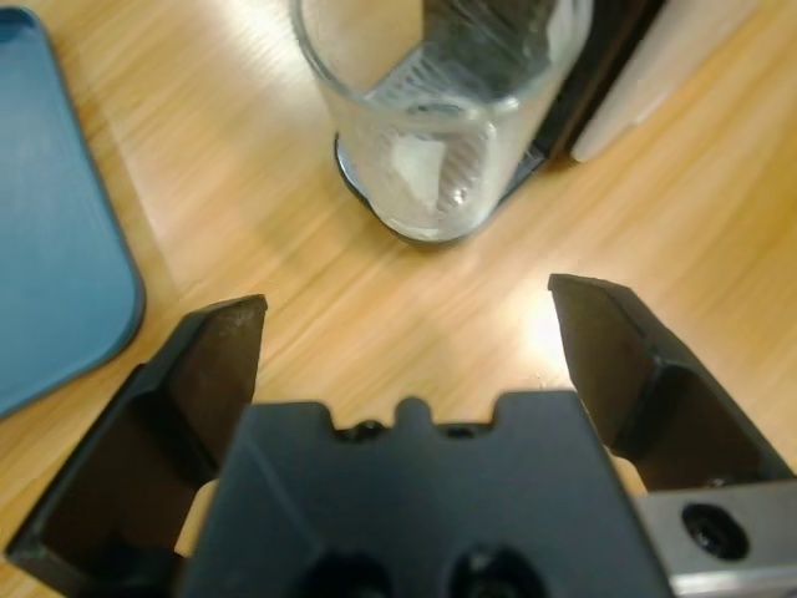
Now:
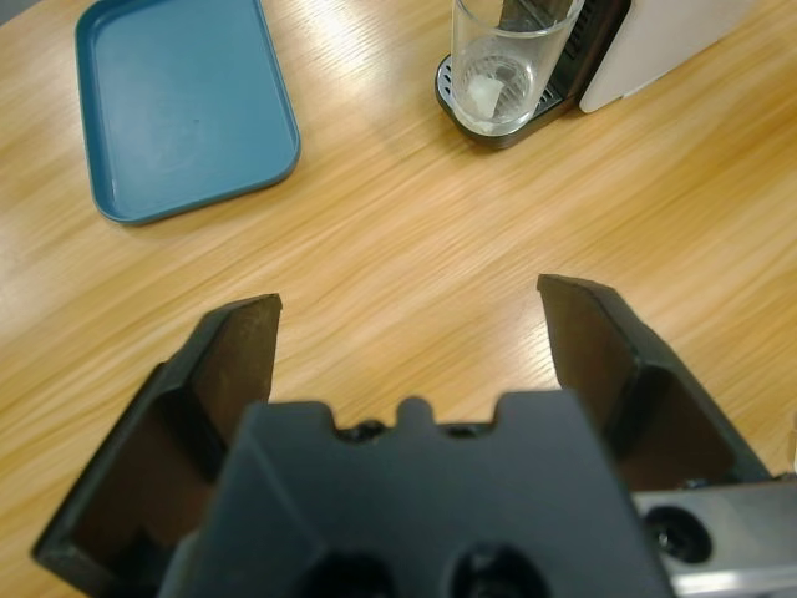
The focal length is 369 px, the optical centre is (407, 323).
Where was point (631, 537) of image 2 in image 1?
on the gripper
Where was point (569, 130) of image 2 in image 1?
[560, 189]
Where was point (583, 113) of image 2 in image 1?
[577, 163]
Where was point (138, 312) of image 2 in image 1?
out of view
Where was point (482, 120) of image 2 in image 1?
[420, 223]
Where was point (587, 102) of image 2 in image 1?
[583, 150]
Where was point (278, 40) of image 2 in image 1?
[97, 113]
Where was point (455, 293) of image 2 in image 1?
hidden
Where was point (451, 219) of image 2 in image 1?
[402, 366]
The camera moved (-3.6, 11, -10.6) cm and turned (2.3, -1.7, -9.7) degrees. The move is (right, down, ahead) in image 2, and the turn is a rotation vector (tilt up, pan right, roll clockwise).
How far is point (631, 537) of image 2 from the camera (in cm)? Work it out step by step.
Match in image 1: it moves with the camera, so can't triangulate
Depth by eye ≈ 4.1 cm
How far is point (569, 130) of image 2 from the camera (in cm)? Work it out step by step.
Match in image 1: (560, 189)
Lens distortion: small
Without the rotation = (560, 189) rotated by (-2.3, 1.7, 9.7) degrees = (590, 232)
Shift in y = 232 - 130 = 102 px
Pixels from centre = 232 - 323 = -91 px
Depth = (focal length × move down - pixels from centre × move ahead) / shift = (369 × 11 - (-91) × (-10.6)) / 102 = (4059 - 964.6) / 102 = 3094.4 / 102 = 30.3 cm
